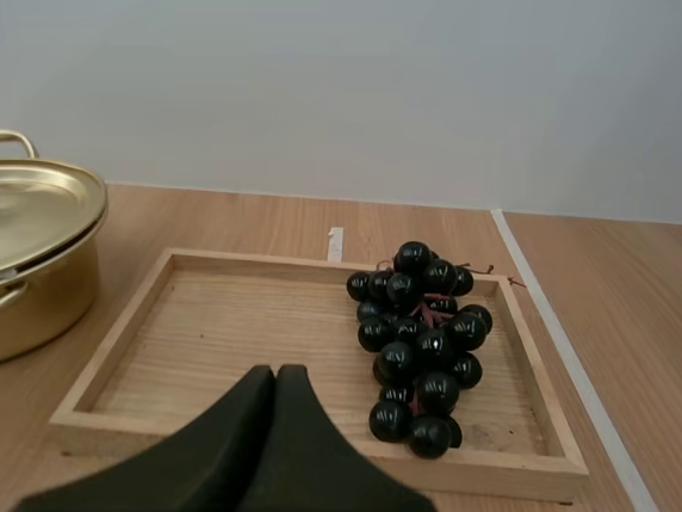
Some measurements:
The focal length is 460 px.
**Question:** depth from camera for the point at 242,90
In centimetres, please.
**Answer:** Depth: 42.7 centimetres.

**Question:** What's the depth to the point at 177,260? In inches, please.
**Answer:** Looks like 13.7 inches.

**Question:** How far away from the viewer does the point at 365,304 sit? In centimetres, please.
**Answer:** Looks like 30.5 centimetres.

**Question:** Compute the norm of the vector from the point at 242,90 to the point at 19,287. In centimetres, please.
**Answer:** My estimate is 26.2 centimetres.

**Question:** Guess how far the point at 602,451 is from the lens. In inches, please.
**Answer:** Roughly 10.0 inches.

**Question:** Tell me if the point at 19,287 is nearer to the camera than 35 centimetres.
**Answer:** Yes.

